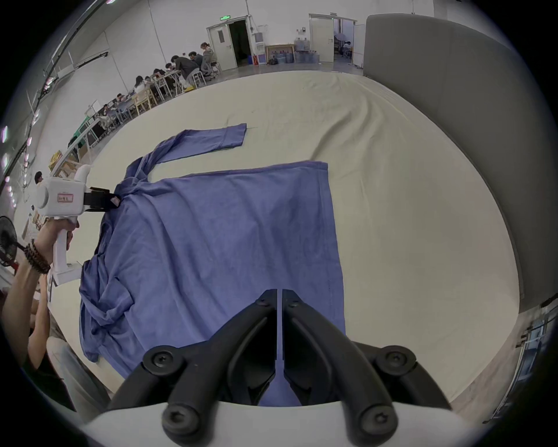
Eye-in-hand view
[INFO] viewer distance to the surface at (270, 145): 308 millimeters
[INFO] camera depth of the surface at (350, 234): 202 millimeters
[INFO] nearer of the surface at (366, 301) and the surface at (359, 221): the surface at (366, 301)
